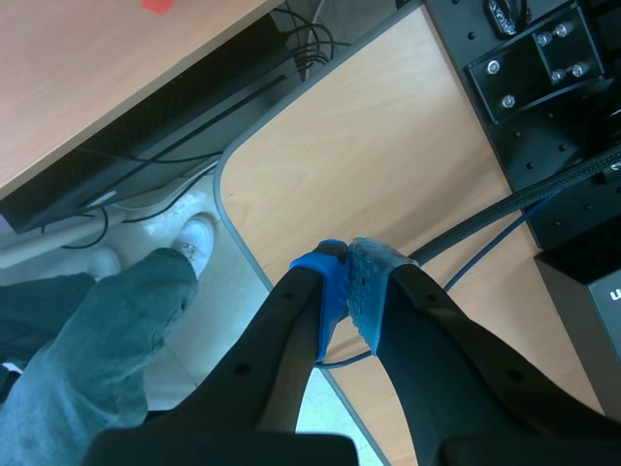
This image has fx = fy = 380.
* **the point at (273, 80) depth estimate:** 553 mm.
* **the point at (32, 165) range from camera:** 367 mm.
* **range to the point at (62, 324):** 938 mm.
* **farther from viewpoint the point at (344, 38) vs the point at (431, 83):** The point at (344, 38).
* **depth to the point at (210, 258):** 1145 mm.
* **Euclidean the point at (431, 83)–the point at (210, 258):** 934 mm.
